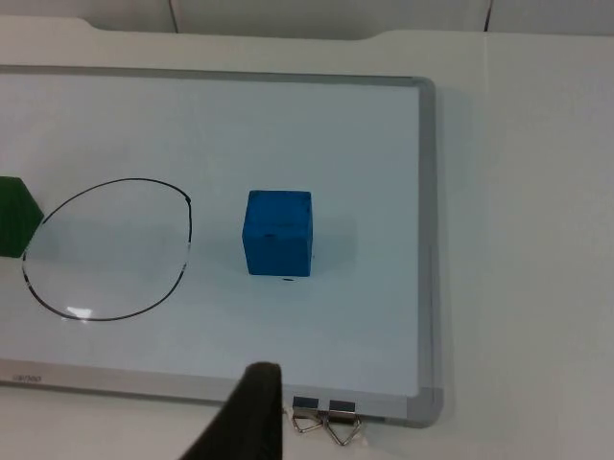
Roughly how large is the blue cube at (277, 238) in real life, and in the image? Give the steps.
Physical span: about 6.6 cm
Opposite edges: (277, 191), (277, 275)
Apparent span = 275 - 191 = 84 px
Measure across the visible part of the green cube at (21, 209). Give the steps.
Physical span: about 6.2 cm
Opposite edges: (21, 180), (21, 254)
Apparent span = 254 - 180 = 74 px
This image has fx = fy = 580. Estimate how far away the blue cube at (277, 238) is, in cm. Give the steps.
Distance = focal length * physical span / apparent span = 580 * 6.6 / 84 = 45.6 cm
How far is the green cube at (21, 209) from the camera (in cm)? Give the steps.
Distance = focal length * physical span / apparent span = 580 * 6.2 / 74 = 48.6 cm
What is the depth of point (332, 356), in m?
0.415
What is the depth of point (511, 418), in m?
0.383
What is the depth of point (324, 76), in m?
0.634
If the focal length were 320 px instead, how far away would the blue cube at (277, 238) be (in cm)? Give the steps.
Distance = focal length * physical span / apparent span = 320 * 6.6 / 84 = 25.1 cm
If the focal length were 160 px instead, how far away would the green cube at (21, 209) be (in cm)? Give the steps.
Distance = focal length * physical span / apparent span = 160 * 6.2 / 74 = 13.4 cm
